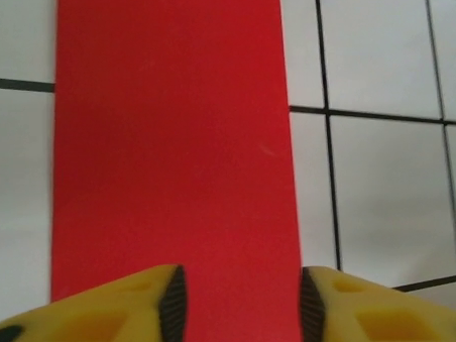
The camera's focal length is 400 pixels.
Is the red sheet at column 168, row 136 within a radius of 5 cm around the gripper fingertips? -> No.
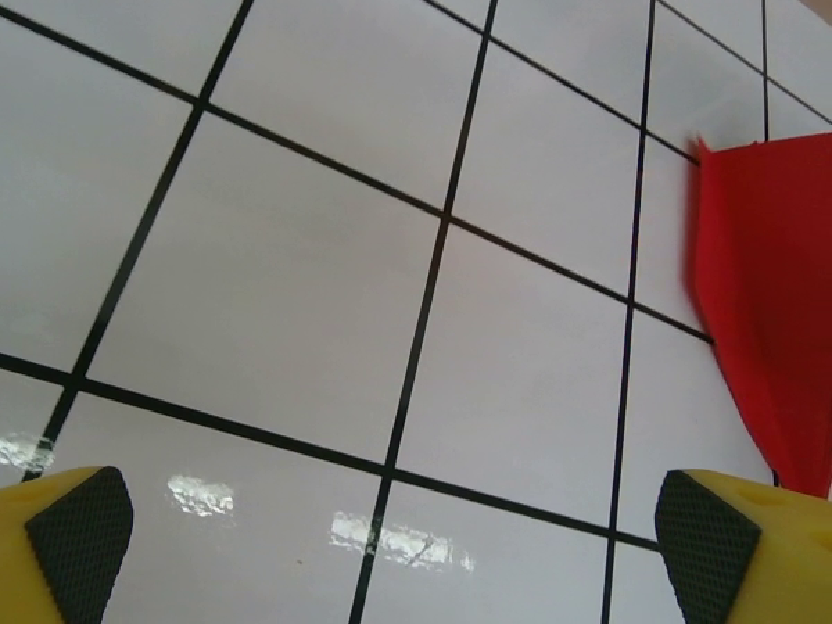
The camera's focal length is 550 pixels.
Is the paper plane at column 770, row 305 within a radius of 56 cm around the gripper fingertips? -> Yes.
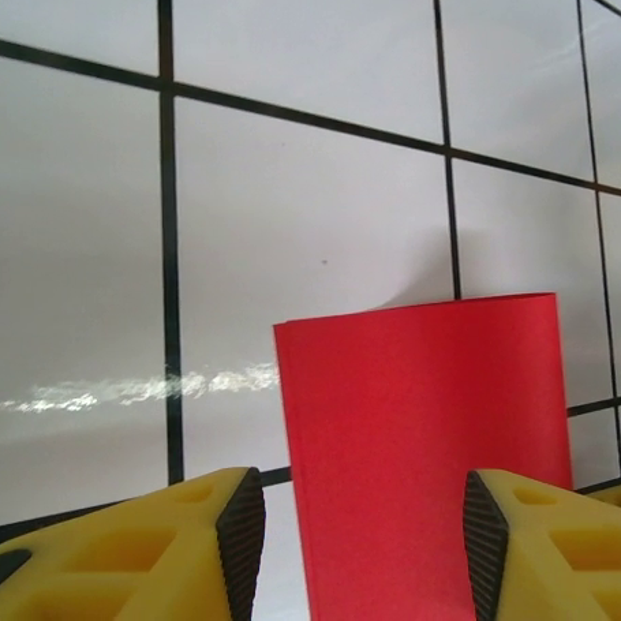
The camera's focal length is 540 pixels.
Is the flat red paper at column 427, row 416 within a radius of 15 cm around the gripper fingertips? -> Yes.
